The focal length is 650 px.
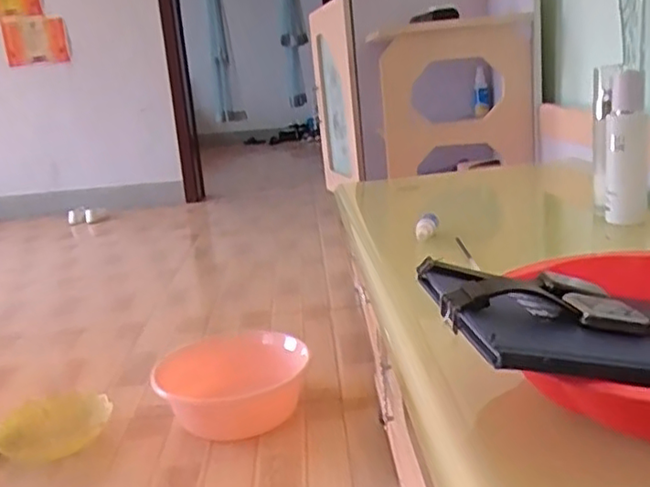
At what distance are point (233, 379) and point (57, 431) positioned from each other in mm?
431

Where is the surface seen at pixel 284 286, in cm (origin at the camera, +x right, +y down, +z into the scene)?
(-13.9, 14.9, 226.0)

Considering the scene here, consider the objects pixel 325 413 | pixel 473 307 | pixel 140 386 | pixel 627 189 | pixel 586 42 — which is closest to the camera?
pixel 473 307

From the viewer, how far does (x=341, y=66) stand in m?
1.50

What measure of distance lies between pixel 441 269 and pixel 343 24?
43.94 inches

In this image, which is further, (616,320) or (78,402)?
(78,402)

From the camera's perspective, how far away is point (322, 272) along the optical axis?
2.36 meters

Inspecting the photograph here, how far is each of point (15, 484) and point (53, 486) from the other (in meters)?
0.09

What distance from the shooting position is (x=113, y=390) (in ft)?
6.13

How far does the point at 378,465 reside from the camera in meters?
1.31

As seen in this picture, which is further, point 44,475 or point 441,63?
point 44,475

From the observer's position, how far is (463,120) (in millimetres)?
1280

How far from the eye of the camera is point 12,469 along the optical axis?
55.53 inches

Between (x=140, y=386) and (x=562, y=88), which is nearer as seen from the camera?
(x=562, y=88)

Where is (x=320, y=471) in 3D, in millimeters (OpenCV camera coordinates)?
(-9, 441, 1257)

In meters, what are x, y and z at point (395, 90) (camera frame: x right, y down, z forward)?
(0.129, -0.280, 1.198)

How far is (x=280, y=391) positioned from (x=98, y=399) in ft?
1.54

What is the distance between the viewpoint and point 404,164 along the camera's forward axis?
1319 millimetres

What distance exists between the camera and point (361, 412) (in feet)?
4.98

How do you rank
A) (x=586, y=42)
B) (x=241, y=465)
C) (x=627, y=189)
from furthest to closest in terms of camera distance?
(x=241, y=465) → (x=586, y=42) → (x=627, y=189)

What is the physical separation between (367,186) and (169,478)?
2.318 ft

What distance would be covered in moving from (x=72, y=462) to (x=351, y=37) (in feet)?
3.67

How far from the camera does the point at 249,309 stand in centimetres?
216.8
